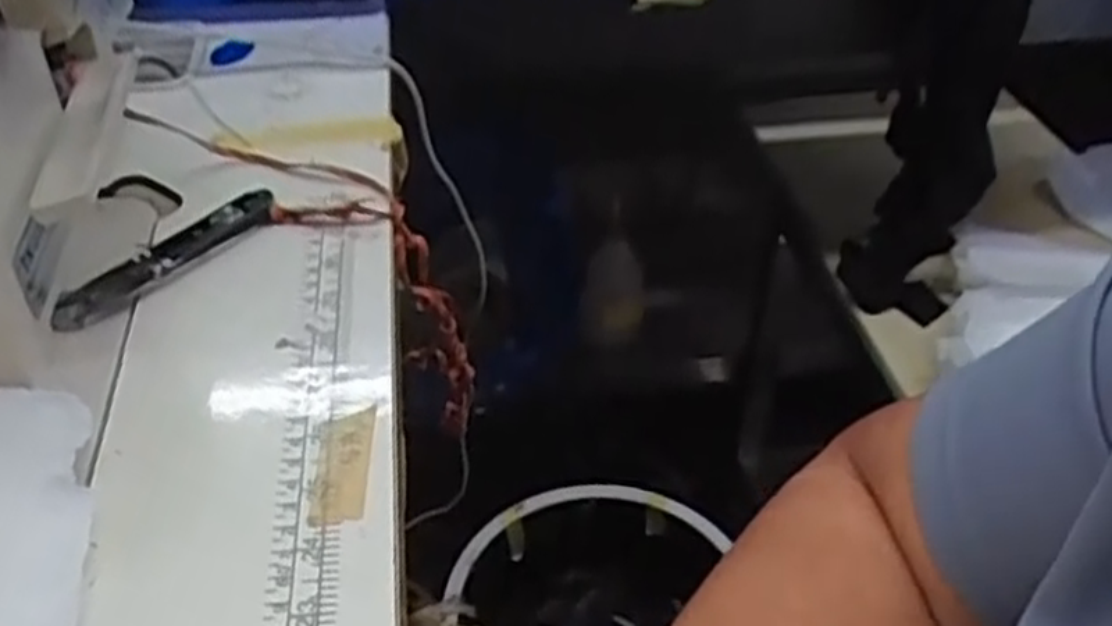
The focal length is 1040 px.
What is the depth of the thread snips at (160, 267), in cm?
45.4
